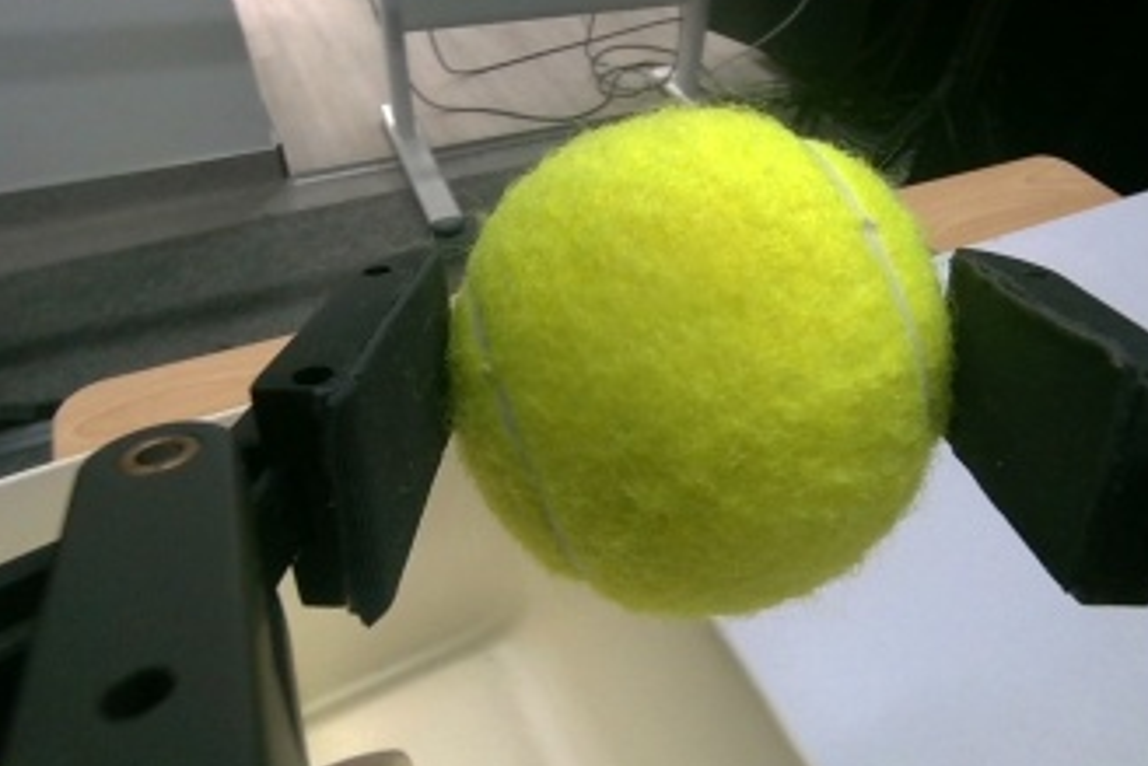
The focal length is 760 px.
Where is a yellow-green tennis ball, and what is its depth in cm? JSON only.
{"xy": [701, 334], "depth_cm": 6.9}
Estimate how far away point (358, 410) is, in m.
0.074
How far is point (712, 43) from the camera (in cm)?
235.5
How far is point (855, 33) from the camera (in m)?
1.838
